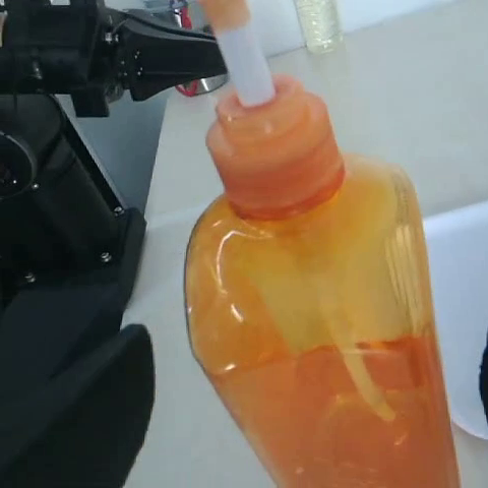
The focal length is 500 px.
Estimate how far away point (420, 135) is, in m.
0.544
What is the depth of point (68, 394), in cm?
9.0
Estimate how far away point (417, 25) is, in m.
0.804
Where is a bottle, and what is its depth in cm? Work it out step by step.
Pixel: (319, 22)
Opposite edges: (301, 28), (339, 20)
Apparent size = √((339 - 301)² + (28 - 20)²) = 39 px
Real size ≈ 6.1 cm
Depth = focal length × real size / apparent size = 500 × 6.1 / 39 = 78.2 cm
